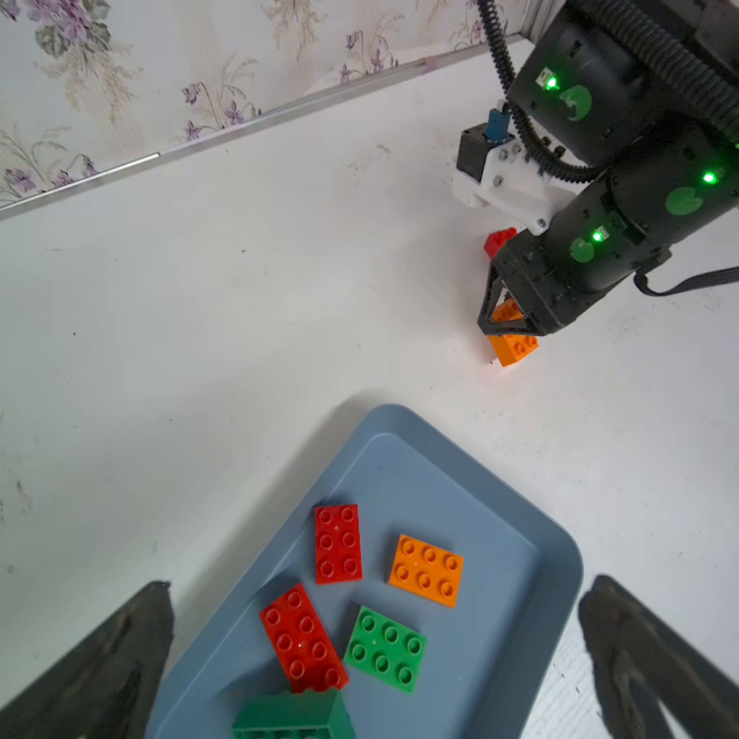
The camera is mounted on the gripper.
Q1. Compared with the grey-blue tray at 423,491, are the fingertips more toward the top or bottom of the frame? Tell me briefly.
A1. The fingertips are closer to the bottom edge than the grey-blue tray at 423,491.

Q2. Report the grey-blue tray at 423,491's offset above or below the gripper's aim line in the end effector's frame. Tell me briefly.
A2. It's 15.3 centimetres down.

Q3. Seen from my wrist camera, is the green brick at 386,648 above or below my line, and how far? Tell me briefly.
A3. Around 18.7 centimetres down, I think.

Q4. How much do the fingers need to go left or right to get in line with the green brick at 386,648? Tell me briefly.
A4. Approximately 0.3 centimetres to the right.

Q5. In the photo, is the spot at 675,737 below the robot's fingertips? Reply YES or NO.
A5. YES.

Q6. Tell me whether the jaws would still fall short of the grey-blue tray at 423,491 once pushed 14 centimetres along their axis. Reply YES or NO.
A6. YES.

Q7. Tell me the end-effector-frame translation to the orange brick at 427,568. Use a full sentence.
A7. You'd move 3.2 centimetres to the right, 16.7 centimetres down and 13.9 centimetres forward.

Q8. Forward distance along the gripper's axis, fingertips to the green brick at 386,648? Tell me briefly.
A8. 9.9 centimetres ahead.

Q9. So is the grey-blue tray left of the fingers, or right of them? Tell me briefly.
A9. Right, I think.

